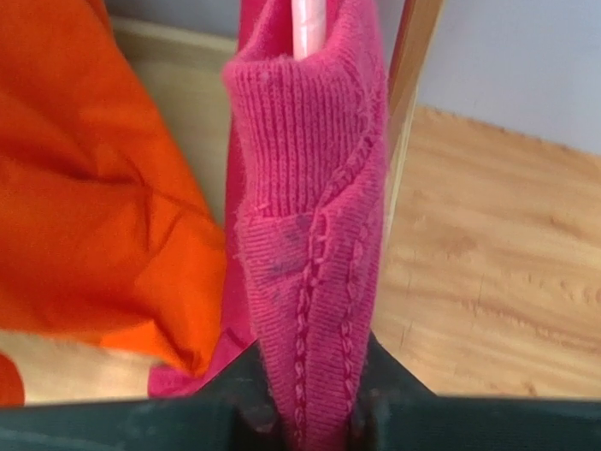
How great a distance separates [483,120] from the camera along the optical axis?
0.60 metres

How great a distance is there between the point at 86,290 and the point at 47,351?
6.89 inches

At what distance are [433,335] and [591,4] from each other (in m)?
0.32

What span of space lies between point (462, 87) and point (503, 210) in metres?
0.13

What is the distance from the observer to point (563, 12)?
0.42 meters

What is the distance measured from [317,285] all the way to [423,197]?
1.701 ft

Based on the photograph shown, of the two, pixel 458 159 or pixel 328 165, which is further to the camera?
pixel 458 159

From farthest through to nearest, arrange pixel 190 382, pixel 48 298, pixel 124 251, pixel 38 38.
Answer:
pixel 190 382 → pixel 124 251 → pixel 48 298 → pixel 38 38

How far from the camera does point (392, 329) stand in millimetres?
537

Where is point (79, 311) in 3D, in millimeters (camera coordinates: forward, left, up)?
(400, 157, -61)

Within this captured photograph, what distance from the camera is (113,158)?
0.42 m

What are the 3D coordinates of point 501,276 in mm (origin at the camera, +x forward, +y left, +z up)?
(549, -205, -52)

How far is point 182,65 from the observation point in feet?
2.02

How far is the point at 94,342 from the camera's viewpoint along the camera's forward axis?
0.43 metres

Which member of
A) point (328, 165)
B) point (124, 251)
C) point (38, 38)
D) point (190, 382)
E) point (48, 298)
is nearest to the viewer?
point (328, 165)

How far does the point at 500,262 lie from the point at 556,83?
0.591 ft

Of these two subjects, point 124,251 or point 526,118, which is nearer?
point 124,251

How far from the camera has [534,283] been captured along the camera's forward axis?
21.52 inches

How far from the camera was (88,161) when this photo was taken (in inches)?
15.56

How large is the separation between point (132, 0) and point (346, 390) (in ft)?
1.94

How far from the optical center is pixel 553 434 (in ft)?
0.10

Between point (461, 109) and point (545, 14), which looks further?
point (461, 109)

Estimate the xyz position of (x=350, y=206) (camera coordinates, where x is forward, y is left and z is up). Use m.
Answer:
(0.075, -0.007, 0.003)
